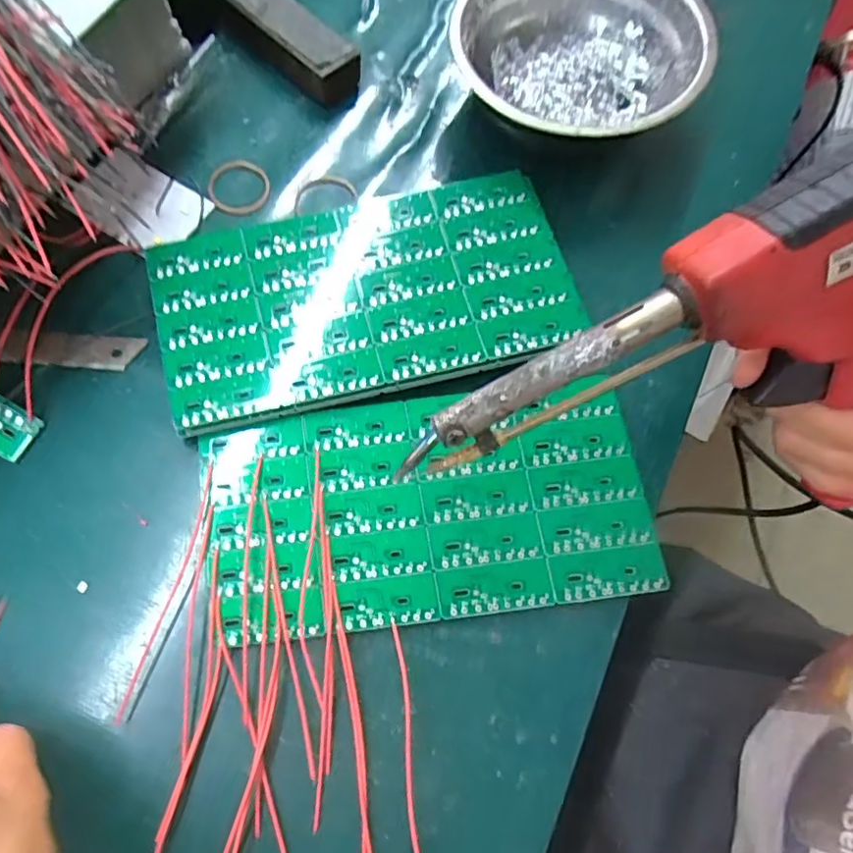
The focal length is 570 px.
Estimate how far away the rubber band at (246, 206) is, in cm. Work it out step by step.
Edges: (206, 189), (271, 189)
Real span: about 3.5 cm
Apparent span = 271 - 206 = 65 px
Depth = focal length * real span / apparent span = 570 * 3.5 / 65 = 30.7 cm
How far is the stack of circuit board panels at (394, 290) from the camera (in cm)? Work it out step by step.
Edges: (160, 346), (562, 254)
Real span: about 19.9 cm
Apparent span = sqrt((562 - 160)^2 + (346 - 254)^2) = 412 px
Depth = focal length * real span / apparent span = 570 * 19.9 / 412 = 27.5 cm
